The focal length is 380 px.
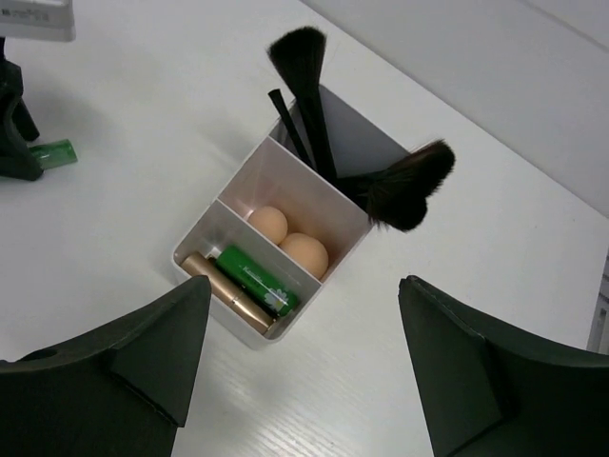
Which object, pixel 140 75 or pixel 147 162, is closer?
pixel 147 162

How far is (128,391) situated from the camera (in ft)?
0.270

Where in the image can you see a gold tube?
[224, 290]

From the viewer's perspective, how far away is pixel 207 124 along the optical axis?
0.378 m

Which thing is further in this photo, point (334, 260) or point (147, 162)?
point (147, 162)

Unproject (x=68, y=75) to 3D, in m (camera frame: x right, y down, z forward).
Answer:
(-0.236, -0.152, 0.358)

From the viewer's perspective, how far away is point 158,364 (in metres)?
0.098

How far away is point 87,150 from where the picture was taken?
0.334 meters

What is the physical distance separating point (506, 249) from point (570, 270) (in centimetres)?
8.6

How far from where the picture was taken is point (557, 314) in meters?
0.397

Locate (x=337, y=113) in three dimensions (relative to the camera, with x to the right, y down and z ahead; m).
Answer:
(0.018, -0.084, 0.264)

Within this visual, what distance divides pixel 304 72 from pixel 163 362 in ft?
0.640

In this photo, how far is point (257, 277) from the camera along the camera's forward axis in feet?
0.932

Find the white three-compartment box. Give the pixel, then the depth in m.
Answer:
[211, 228], 0.280 m

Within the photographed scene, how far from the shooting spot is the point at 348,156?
11.31 inches

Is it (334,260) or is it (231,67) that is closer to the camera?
(334,260)

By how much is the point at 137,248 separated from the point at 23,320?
93 mm

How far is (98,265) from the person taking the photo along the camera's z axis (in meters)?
0.301

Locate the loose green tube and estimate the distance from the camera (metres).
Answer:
(52,153), 0.310 metres

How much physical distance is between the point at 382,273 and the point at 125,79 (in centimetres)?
32.1
